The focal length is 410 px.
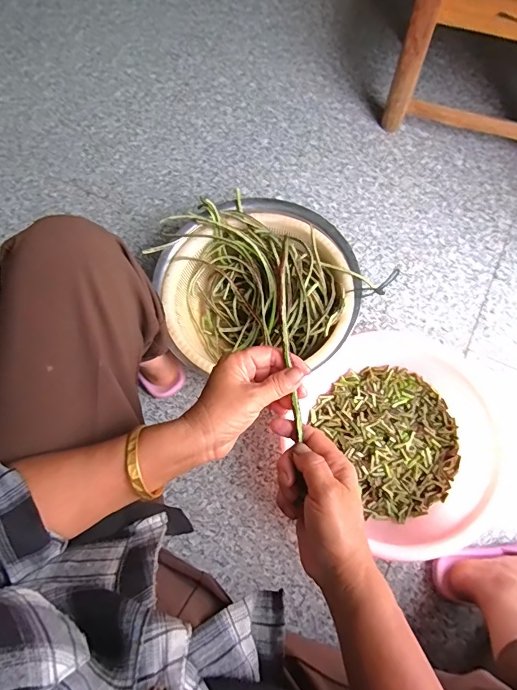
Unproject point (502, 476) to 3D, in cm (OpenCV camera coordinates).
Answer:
(40.5, 21.9, 67.5)

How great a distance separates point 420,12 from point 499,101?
0.377m

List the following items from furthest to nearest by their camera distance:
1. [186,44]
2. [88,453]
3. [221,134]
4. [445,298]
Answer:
1. [186,44]
2. [221,134]
3. [445,298]
4. [88,453]

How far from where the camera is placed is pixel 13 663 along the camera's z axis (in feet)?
0.622

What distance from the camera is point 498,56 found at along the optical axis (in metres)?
0.964

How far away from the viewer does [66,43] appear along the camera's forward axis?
1.069 m

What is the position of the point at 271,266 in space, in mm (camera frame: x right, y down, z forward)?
(22, -137, 708)

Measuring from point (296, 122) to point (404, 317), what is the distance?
0.530 meters

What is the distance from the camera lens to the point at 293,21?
104.8 centimetres

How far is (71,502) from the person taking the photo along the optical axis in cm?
30.8

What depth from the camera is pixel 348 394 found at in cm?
70.3

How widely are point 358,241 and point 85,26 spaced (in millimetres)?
958

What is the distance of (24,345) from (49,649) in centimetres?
21.1

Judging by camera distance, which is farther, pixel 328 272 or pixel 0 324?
pixel 328 272

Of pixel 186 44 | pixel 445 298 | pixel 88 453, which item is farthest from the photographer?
pixel 186 44

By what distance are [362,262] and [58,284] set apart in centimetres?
62.9

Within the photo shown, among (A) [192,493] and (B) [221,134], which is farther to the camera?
(B) [221,134]

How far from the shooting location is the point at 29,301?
1.063ft

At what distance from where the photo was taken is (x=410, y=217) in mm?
838

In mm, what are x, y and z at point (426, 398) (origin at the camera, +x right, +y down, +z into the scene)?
(287, 92, 695)

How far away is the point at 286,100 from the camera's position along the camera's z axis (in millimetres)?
966

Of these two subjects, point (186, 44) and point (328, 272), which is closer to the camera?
point (328, 272)

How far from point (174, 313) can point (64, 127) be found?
0.631 m
